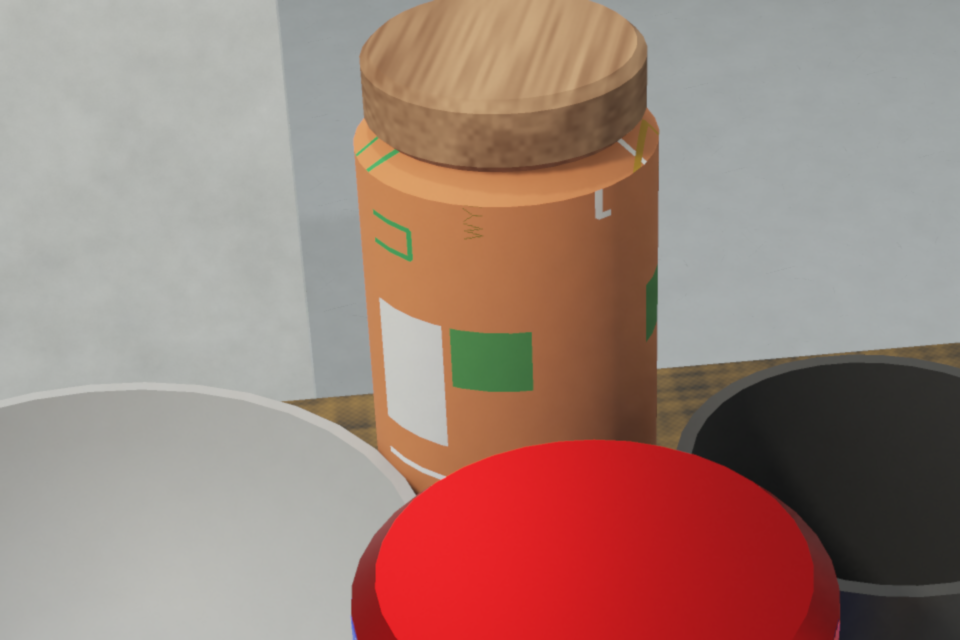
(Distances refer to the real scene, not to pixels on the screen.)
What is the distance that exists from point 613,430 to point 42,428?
0.438ft

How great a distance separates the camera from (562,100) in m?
0.369

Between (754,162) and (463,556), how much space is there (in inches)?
93.77

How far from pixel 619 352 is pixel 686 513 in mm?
93

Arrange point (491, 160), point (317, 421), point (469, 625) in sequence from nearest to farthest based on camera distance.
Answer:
1. point (469, 625)
2. point (491, 160)
3. point (317, 421)

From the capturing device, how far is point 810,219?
2.509 meters

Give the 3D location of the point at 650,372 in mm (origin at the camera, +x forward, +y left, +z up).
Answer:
(417, -35, -11)

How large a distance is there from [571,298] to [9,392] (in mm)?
1367

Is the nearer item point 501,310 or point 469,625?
point 469,625

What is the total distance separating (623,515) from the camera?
1.026 ft

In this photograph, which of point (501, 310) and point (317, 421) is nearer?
point (501, 310)

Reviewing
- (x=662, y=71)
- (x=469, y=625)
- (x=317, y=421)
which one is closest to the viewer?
(x=469, y=625)

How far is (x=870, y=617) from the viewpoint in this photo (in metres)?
0.344

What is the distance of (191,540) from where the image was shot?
457 millimetres

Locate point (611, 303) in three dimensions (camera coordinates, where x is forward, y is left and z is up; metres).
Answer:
(0.394, -0.026, 0.003)

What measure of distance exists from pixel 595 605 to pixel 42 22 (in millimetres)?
1304

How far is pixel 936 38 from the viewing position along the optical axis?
2962mm

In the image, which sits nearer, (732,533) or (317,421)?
(732,533)

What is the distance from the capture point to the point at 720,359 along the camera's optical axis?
2.243 m

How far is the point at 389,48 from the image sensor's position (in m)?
0.390

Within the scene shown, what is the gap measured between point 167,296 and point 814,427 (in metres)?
1.288

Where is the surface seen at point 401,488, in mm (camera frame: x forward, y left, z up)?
(416, 16, -35)

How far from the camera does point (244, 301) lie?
166.5cm
